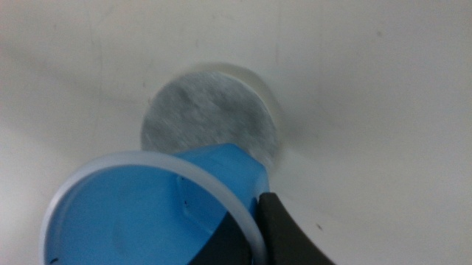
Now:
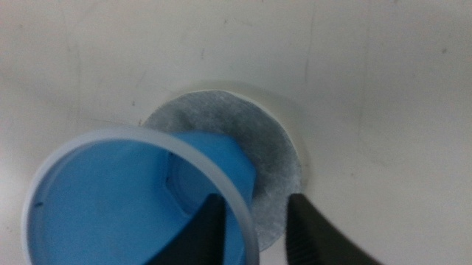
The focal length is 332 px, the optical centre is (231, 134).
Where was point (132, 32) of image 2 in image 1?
[142, 28]
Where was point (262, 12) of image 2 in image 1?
[242, 9]
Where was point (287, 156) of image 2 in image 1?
[263, 120]
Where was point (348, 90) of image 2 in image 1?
[310, 68]
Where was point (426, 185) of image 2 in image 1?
[374, 141]
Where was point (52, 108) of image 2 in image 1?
[80, 91]
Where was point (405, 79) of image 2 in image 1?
[353, 58]
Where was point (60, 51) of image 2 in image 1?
[86, 45]
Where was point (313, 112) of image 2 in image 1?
[284, 86]
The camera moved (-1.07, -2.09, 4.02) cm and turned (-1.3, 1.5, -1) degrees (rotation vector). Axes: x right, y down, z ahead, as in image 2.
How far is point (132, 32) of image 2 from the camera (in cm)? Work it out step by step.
In image 1: (142, 28)
Lens distortion: small
Corrected for the turn = (142, 28) rotated by (1.3, -1.5, 1) degrees = (134, 17)
Disparity in y = 17 - 32 = -15 px
Pixels from centre = 17 - 134 = -117 px
Depth = (focal length * move down - pixels from centre * move ahead) / disparity = (332 * (-2.09) - (-117) * 4.02) / (-15) = (-693.88 - (-470.34)) / (-15) = -223.54 / (-15) = 14.9 cm
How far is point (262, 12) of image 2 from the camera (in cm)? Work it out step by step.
In image 1: (242, 9)
Lens distortion: small
Corrected for the turn = (242, 9) rotated by (1.3, -1.5, 1) degrees = (236, 1)
Disparity in x = 236 - 262 = -26 px
Pixels from centre = 236 - 231 = 5 px
Depth = (focal length * move right - pixels from centre * move ahead) / disparity = (332 * (-1.07) - 5 * 4.02) / (-26) = (-355.24 - 20.1) / (-26) = -375.34 / (-26) = 14.4 cm
